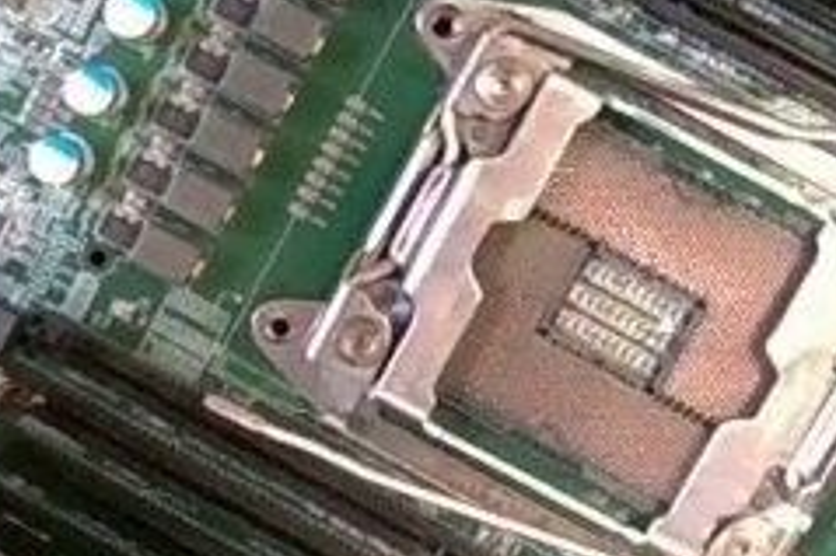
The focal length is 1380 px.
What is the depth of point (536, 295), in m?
0.221
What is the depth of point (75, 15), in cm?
22.8
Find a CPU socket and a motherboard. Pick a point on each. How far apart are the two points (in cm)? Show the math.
CPU socket: at (627, 312), depth ≈ 22.1 cm
Motherboard: at (411, 155), depth ≈ 22.1 cm
Offset in the image plane ≈ 4.3 cm
Depth offset = 22.1 - 22.1 = 0.0 cm
Total distance = sqrt(offset in the image plane^2 + depth offset^2) = sqrt(4.3^2 + 0.0^2) = 4.3 cm
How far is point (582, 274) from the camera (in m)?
0.221
